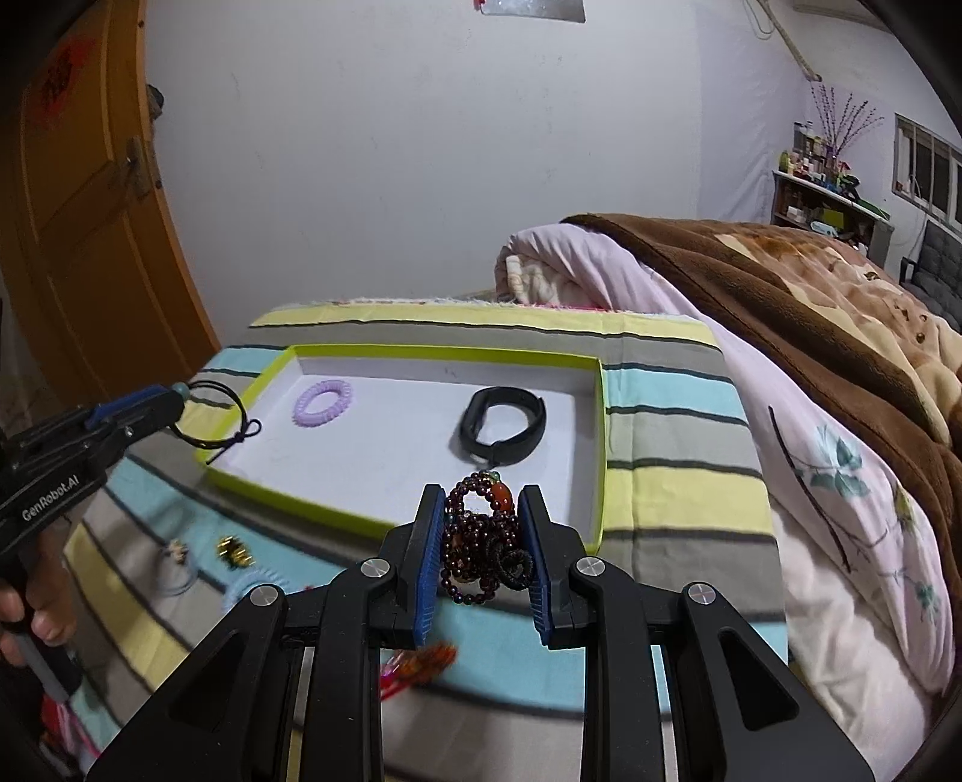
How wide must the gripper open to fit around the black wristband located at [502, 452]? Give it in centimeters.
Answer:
about 5.3 centimeters
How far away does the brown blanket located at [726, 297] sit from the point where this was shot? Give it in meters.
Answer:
about 0.450 meters
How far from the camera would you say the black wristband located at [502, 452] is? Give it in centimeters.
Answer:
about 22.7 centimeters
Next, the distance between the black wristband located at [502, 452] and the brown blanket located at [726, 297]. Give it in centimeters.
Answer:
about 46.3 centimeters
